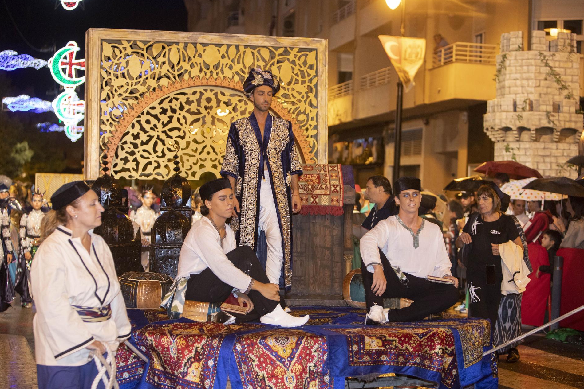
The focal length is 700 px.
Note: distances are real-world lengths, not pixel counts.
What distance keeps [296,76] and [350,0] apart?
17.7m

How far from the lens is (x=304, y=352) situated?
4524 millimetres

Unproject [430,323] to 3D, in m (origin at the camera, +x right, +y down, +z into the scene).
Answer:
(1.02, 0.95, 5.15)

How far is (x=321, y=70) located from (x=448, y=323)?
4446 millimetres

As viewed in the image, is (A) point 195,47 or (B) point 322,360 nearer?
(B) point 322,360

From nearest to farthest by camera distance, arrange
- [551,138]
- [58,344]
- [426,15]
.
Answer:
[58,344] < [551,138] < [426,15]

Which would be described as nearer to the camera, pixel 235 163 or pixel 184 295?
pixel 184 295

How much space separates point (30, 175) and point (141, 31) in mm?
29727

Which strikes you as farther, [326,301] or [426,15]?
[426,15]

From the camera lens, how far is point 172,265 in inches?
295

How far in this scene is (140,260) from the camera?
26.4 ft

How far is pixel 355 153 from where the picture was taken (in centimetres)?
2639

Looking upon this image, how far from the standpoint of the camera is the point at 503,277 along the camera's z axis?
6.64 metres

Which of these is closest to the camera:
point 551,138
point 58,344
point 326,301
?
point 58,344

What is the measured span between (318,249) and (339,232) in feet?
1.01

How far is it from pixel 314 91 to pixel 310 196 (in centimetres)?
175

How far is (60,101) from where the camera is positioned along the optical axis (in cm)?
2335

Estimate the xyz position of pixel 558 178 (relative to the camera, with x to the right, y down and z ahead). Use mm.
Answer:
(3367, -198, 8840)

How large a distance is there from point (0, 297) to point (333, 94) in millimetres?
18427

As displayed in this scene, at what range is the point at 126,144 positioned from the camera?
8652 millimetres

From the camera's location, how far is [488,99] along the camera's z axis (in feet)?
58.7

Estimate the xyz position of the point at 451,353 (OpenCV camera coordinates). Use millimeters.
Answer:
(1100, 1104, 4846)

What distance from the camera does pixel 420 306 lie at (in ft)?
17.6
